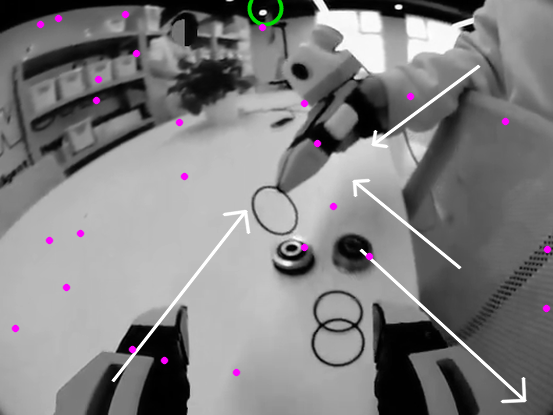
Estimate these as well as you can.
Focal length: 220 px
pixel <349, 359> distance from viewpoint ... 137 mm
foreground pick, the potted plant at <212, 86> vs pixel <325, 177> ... Pixel <325, 177>
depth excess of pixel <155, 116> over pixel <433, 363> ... 1903 mm
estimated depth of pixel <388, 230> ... 250 mm
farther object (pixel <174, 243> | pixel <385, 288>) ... Pixel <174, 243>
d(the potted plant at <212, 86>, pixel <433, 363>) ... 868 mm
